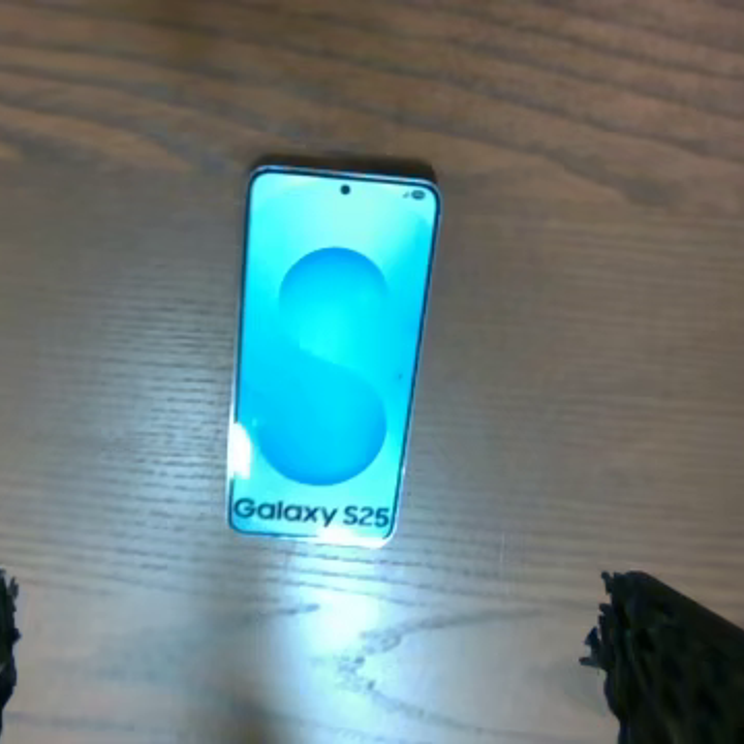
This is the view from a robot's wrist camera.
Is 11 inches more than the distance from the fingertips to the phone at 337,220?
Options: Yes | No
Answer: Yes
